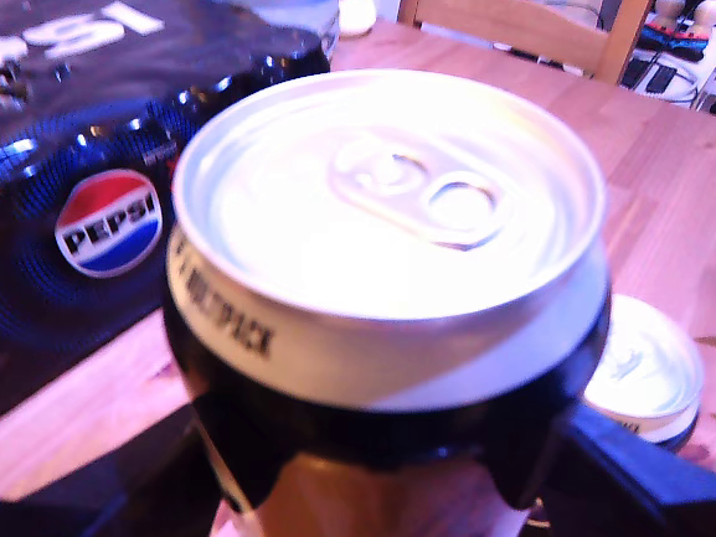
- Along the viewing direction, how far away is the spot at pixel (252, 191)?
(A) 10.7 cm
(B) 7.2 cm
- B
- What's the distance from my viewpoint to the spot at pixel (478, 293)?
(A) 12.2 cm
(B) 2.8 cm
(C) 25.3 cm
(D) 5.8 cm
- D
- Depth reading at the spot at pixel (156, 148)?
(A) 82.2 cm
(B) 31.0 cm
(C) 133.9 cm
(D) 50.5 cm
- B
